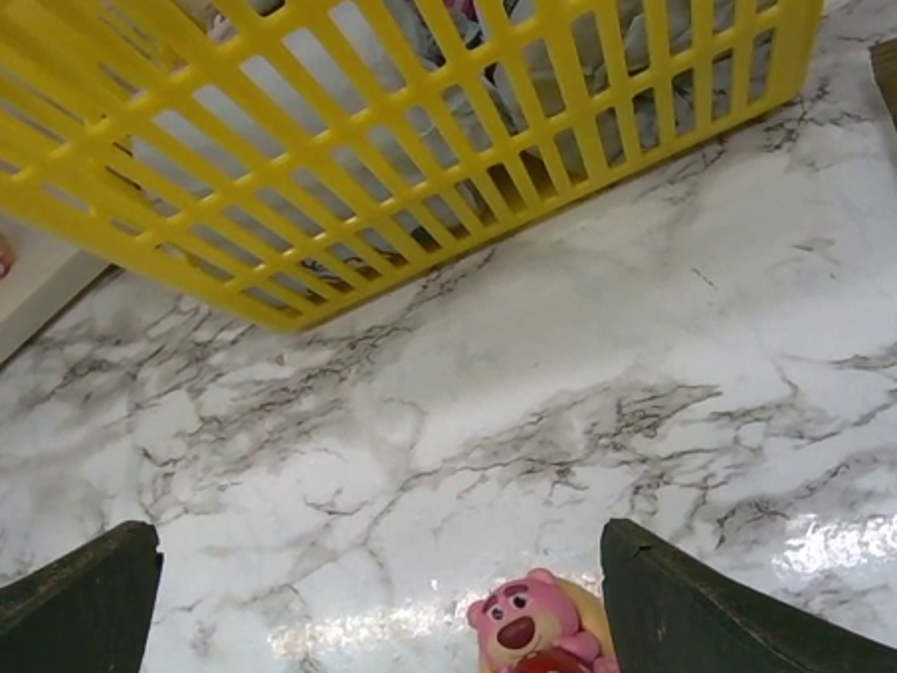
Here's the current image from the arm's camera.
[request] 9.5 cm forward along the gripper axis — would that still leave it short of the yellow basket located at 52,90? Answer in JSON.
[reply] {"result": true}
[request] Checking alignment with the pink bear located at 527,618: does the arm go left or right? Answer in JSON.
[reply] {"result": "right"}
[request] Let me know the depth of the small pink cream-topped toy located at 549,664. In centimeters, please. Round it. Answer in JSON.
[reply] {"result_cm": 25}
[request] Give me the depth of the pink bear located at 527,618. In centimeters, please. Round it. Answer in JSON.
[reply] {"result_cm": 27}
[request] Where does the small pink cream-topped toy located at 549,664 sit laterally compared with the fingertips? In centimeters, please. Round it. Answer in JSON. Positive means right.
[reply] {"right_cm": 5}
